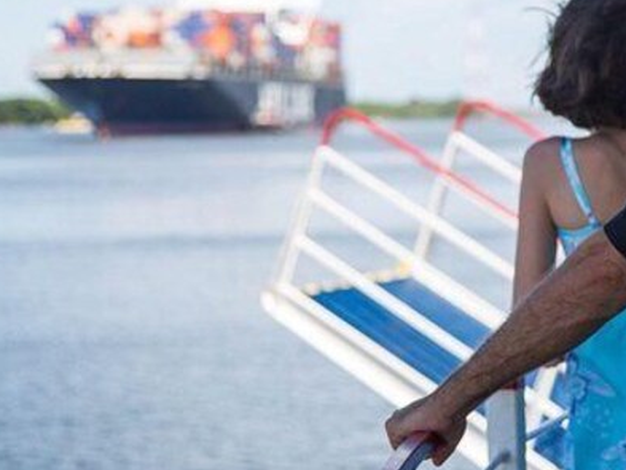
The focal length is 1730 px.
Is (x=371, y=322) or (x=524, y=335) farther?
(x=371, y=322)

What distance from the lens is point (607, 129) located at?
8.10 ft

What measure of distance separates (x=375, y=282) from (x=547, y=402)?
1527 mm

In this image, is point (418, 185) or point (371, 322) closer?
point (371, 322)

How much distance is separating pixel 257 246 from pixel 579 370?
3678 cm

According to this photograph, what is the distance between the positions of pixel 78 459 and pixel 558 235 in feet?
48.9

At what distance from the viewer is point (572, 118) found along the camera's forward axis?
248 centimetres

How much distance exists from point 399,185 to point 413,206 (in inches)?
2336

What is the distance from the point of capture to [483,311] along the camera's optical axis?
566 cm

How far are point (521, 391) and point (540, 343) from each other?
78 centimetres

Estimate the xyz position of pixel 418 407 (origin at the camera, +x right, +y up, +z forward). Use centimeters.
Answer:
(11, -18, 182)

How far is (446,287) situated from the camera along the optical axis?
5750 millimetres

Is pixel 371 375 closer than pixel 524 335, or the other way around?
pixel 524 335

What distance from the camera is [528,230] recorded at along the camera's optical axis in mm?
2438

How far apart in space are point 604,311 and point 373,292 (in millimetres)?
4135

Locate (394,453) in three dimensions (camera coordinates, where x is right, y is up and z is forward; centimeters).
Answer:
(8, -22, 176)

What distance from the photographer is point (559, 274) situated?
5.25 ft

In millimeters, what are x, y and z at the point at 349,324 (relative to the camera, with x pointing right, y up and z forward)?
(120, -292, 5685)

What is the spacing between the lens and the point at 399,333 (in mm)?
5698

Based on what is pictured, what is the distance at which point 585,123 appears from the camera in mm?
2470

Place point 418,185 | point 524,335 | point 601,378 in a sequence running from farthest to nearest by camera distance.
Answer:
point 418,185, point 601,378, point 524,335

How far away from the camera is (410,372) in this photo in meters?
5.47

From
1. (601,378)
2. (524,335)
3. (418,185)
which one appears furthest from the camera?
(418,185)
